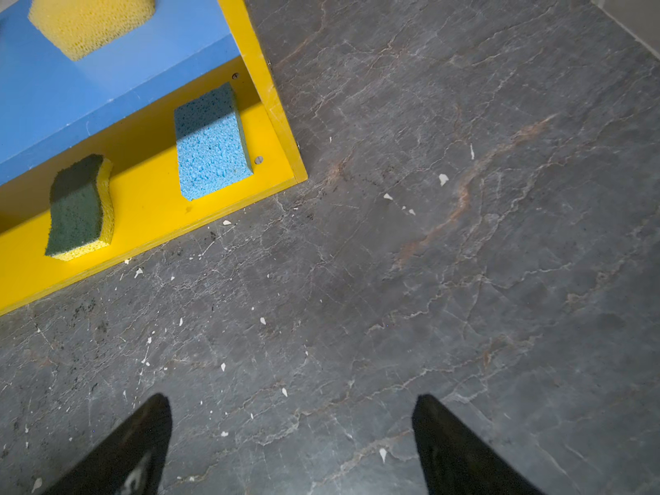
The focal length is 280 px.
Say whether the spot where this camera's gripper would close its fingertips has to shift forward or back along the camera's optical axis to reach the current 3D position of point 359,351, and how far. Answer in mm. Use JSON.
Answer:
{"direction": "forward", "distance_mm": 128}

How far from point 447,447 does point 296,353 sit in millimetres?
163

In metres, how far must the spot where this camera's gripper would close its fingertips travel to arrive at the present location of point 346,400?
0.13

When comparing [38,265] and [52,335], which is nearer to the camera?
[52,335]

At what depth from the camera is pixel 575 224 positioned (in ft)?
0.75

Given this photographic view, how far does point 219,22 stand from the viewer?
0.15 m

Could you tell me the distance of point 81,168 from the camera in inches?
11.60

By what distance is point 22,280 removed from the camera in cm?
28.4

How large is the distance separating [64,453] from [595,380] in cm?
42.4

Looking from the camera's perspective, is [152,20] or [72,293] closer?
[152,20]

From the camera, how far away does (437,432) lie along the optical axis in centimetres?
8.3

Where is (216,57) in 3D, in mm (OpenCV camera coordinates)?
(-66, -103, 153)

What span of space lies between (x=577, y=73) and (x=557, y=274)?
17.2 cm

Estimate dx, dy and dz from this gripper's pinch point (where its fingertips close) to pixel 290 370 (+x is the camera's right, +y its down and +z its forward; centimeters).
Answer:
(-2.2, 4.3, 12.9)

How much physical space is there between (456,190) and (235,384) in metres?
0.24

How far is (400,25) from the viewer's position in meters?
0.32

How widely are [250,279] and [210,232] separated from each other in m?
0.07

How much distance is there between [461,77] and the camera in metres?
0.29

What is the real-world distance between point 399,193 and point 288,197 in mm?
106

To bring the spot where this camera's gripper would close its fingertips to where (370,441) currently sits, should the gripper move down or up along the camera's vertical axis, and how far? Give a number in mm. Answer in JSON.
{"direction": "down", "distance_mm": 78}

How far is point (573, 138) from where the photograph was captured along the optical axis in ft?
0.82

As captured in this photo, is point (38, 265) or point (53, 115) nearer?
point (53, 115)

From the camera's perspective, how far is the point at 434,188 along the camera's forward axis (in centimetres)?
25.6

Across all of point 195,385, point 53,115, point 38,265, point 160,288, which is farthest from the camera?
point 38,265

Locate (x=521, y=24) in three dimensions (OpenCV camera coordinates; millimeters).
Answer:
(182, -201, 295)

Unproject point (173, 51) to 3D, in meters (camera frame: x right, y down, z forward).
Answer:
(-0.092, -0.107, 0.152)

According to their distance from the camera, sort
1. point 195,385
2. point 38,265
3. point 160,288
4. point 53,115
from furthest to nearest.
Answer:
point 38,265, point 160,288, point 195,385, point 53,115
